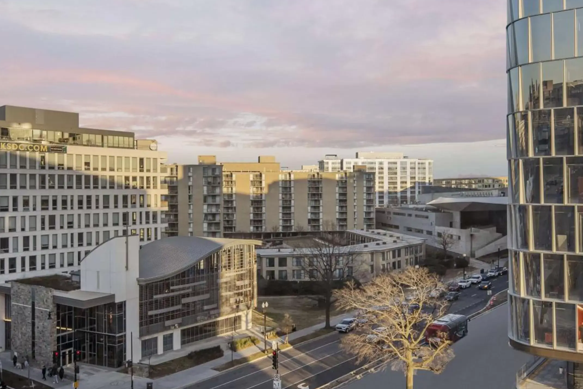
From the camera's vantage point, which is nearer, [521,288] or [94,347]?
[521,288]

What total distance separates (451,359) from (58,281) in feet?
126

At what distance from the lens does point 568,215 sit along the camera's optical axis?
97.4 feet

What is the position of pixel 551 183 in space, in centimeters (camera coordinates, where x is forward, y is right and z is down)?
(3023, 1354, -61)

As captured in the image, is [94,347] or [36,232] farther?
[36,232]

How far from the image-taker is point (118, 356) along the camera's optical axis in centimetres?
5291

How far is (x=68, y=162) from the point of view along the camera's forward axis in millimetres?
71759

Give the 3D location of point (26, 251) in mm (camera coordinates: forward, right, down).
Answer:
(66539, -30168, 6463)

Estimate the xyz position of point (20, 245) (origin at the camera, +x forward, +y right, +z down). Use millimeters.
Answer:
(65944, -30555, 5672)

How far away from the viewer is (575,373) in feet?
102

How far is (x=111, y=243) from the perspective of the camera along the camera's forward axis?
2077 inches

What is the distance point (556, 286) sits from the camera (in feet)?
98.7

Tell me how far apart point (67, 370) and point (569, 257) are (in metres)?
42.6

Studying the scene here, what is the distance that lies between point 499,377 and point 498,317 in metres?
22.9

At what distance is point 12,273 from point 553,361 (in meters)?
55.6

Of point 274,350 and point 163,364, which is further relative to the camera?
point 163,364

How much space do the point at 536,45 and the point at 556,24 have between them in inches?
55.4

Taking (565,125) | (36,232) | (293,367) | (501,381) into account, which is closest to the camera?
(565,125)

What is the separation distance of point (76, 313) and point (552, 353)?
40.5 meters

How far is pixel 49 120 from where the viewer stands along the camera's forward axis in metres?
75.6

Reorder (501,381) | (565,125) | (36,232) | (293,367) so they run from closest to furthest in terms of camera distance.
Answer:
(565,125) < (501,381) < (293,367) < (36,232)

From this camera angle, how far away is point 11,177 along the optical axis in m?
65.4

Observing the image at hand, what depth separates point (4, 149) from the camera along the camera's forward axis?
64732 millimetres
